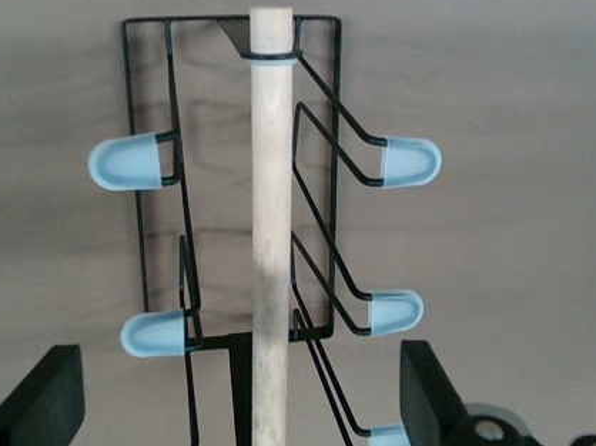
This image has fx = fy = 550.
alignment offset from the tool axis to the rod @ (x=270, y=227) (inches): right: 0.3 / up: 1.3
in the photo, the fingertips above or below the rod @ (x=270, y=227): below
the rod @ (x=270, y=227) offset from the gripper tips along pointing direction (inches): 1.1
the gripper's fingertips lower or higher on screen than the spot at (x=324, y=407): higher
